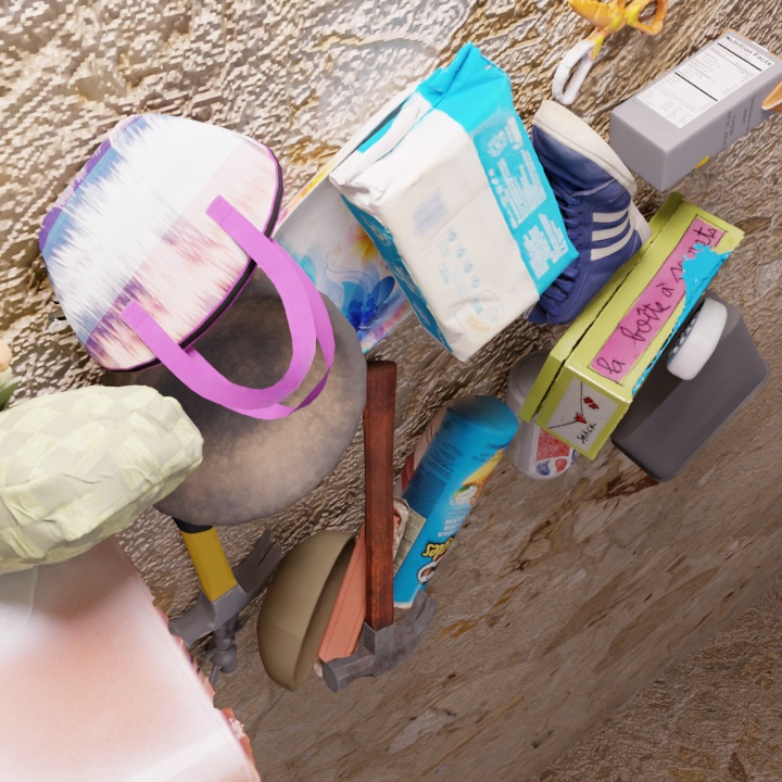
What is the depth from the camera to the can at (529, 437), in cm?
99.6
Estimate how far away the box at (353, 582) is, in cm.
92.2
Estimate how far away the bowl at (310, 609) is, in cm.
91.7
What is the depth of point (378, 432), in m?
0.840
